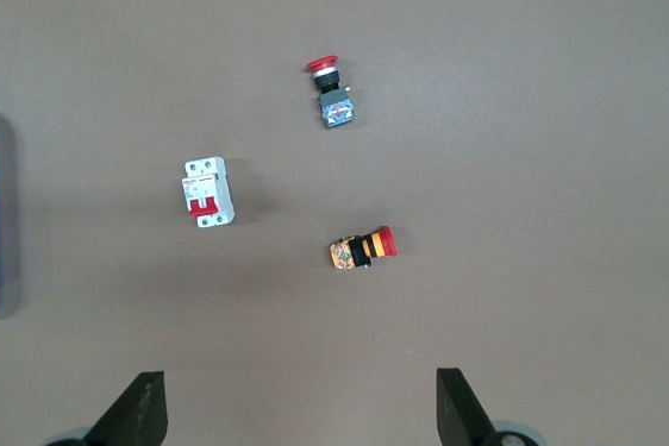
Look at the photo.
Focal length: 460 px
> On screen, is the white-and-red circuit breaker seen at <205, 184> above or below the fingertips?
above
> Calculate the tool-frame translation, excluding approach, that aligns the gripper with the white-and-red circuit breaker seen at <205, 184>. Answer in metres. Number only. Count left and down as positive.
+0.123, -0.047
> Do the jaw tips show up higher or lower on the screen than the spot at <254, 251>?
lower
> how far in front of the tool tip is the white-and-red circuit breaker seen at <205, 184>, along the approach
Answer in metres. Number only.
0.347
